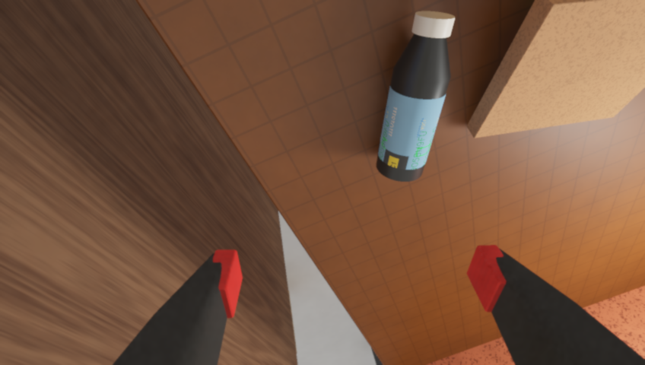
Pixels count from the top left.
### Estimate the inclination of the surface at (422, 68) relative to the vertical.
55°

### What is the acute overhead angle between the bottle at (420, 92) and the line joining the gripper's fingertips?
88°

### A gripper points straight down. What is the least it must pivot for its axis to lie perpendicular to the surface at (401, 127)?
44°

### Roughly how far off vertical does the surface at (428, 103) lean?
90°

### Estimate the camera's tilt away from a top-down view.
40°

